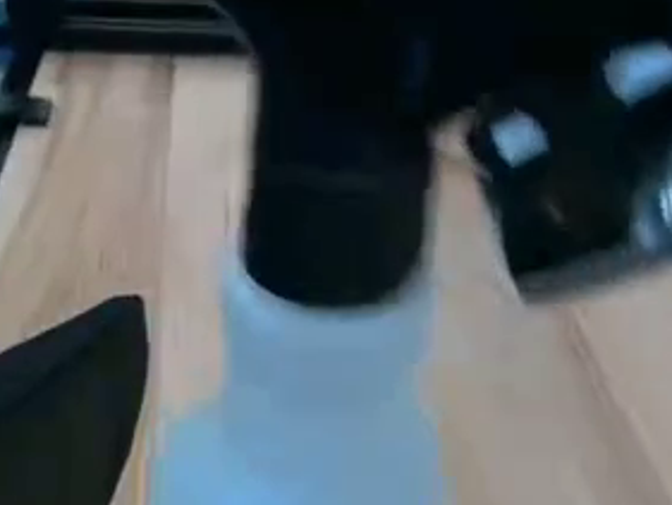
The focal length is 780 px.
Depth estimate for the surface at [185, 195], please. Give it in centimetres. Just the number.
Answer:
45.7
What is the depth value of the surface at [438, 391], in centimetres? Just the number.
Answer:
36.5
Could you estimate how far the surface at [345, 63] is from the camera, in centimetres? Just the number.
Answer:
10.5
Which is further into the scene, the surface at [634, 348] or the surface at [37, 412]?
Answer:
surface at [634, 348]
Estimate depth: the surface at [405, 104]. Give it in centimetres. Just the number.
Answer:
11.0
